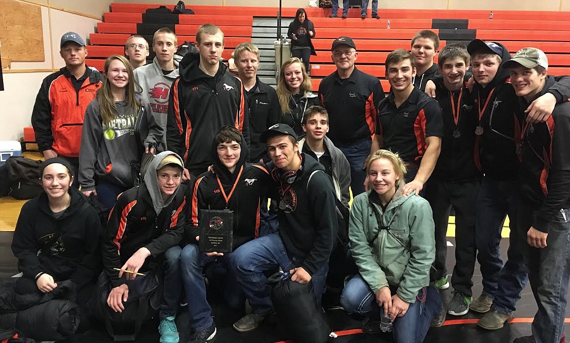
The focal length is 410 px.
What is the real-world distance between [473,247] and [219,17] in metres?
10.5

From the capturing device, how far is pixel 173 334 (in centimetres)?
266

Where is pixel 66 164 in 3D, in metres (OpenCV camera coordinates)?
(-1.45, -0.05, 2.74)

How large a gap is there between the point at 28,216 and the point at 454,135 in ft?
9.57

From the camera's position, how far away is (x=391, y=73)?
291cm

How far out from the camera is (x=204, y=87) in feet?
9.96

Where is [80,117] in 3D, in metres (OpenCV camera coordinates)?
(-1.65, -0.44, 3.35)

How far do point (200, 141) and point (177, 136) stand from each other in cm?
21

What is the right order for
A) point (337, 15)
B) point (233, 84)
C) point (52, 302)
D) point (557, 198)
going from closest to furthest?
point (557, 198) < point (52, 302) < point (233, 84) < point (337, 15)

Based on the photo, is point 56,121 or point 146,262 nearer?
point 146,262

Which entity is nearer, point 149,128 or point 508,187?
point 508,187

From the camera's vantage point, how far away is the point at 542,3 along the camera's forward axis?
13.0m

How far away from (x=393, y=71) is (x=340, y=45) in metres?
0.68

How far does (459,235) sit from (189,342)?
1.99m

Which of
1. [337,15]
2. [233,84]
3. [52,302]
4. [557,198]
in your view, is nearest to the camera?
[557,198]

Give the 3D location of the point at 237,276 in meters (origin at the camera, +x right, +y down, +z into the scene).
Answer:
(-0.32, 0.70, 2.77)

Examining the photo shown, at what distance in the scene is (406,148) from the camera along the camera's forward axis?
9.84 feet

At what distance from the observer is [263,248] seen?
9.21 feet

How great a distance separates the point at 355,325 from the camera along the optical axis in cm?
283

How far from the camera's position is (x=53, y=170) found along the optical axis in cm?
264

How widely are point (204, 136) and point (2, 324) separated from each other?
1.76m

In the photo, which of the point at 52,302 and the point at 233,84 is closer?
the point at 52,302

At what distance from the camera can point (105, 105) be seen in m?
3.01
